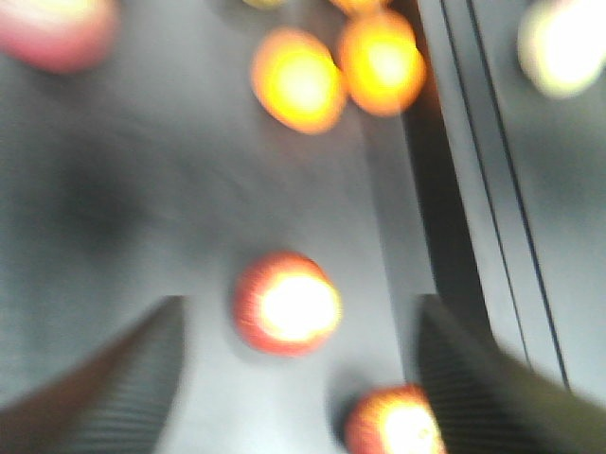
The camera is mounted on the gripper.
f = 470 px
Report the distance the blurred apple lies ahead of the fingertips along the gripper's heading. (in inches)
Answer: ~7.2 in
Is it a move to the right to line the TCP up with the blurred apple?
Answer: no
